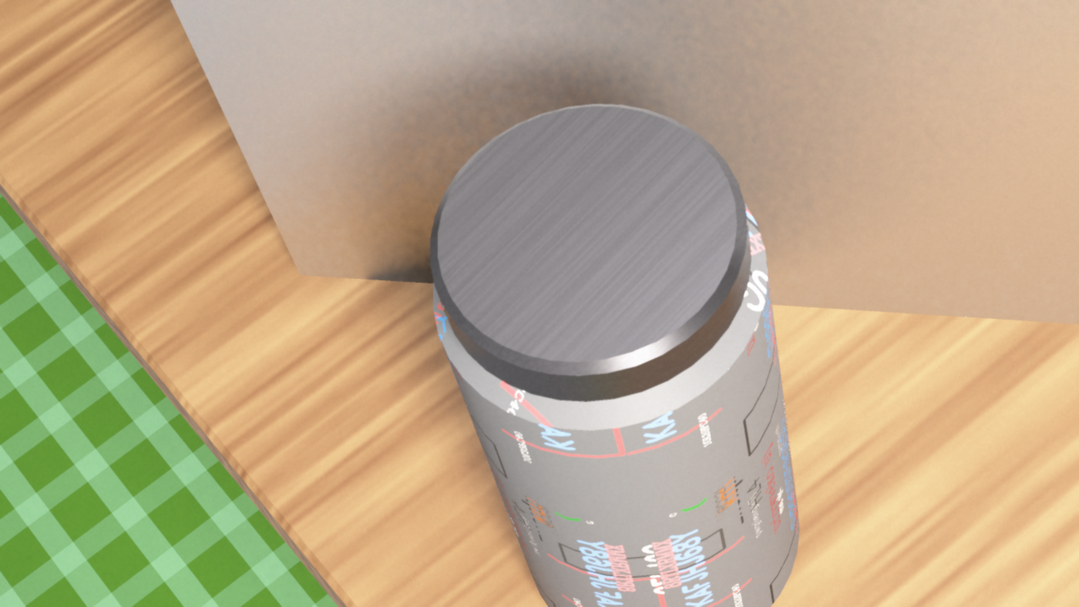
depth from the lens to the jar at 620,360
approx. 436 millimetres
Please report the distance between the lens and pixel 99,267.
approx. 655 millimetres
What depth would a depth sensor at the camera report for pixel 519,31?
approx. 522 millimetres
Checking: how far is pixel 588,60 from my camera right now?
approx. 527 millimetres
